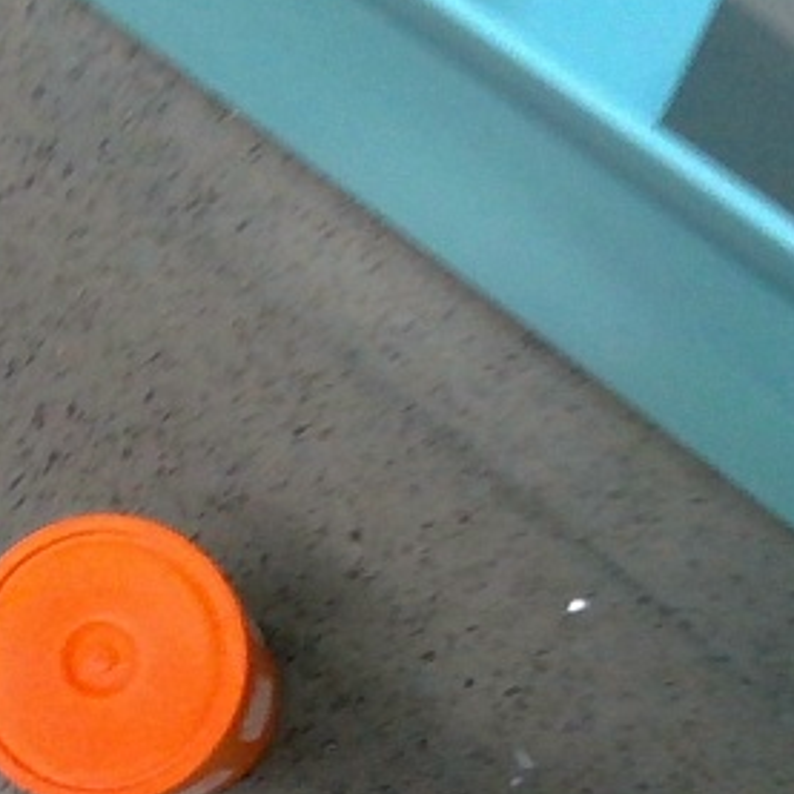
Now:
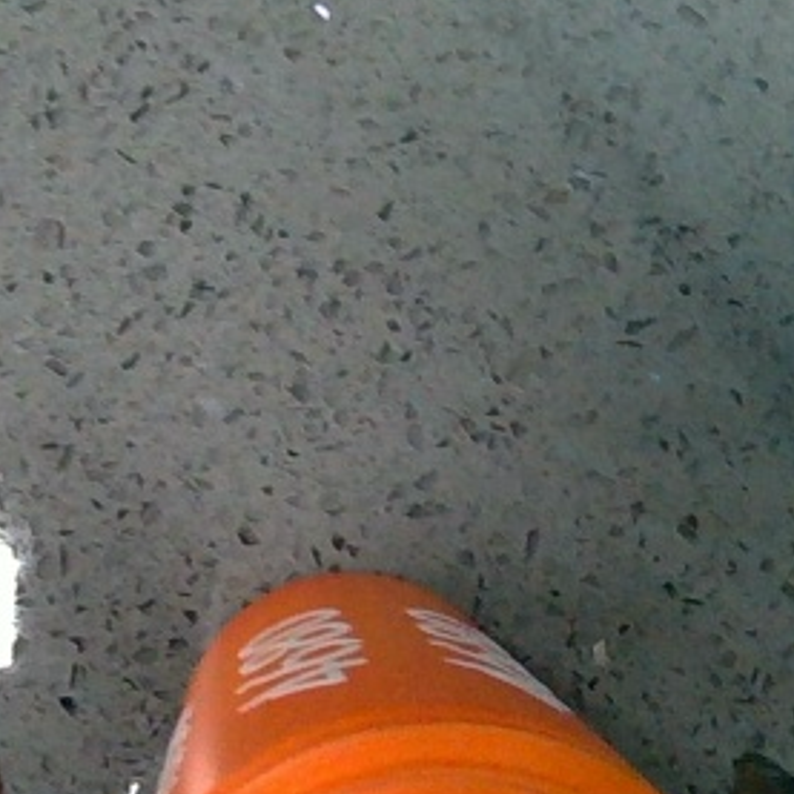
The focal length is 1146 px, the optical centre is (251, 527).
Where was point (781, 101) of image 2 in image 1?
[353, 301]
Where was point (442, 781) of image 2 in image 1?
[71, 543]
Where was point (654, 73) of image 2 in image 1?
[280, 300]
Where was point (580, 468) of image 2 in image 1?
[281, 515]
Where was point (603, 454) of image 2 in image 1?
[292, 504]
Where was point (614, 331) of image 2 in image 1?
[285, 436]
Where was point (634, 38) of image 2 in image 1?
[266, 286]
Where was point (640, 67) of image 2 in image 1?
[272, 299]
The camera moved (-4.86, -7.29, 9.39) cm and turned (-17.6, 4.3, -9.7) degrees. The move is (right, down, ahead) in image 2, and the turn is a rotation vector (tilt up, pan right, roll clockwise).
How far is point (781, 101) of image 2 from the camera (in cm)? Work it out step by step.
Match in image 1: (353, 301)
Lens distortion: small
Corrected for the turn = (353, 301) rotated by (17.6, -4.3, 9.7) degrees = (346, -81)
Parallax in x = 346 − 781 = -435 px
Pixels from centre = 346 − 251 = 95 px
Depth = (focal length × move right − pixels from centre × move ahead) ÷ parallax = (1146 × (-4.86) − 95 × 9.39) ÷ (-435) = (-5569.56 − 892.05) ÷ (-435) = -6461.61 ÷ (-435) = 14.9 cm
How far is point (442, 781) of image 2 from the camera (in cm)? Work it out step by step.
Match in image 1: (71, 543)
Lens distortion: small
Corrected for the turn = (71, 543) rotated by (17.6, -4.3, 9.7) degrees = (1, 139)
Parallax in y = 139 − 781 = -642 px
Pixels from centre = 139 − 527 = -388 px
Depth = (focal length × move down − pixels from centre × move ahead) ÷ parallax = (1146 × (-7.29) − (-388) × 9.39) ÷ (-642) = (-8354.34 − (-3643.32)) ÷ (-642) = -4711.02 ÷ (-642) = 7.3 cm
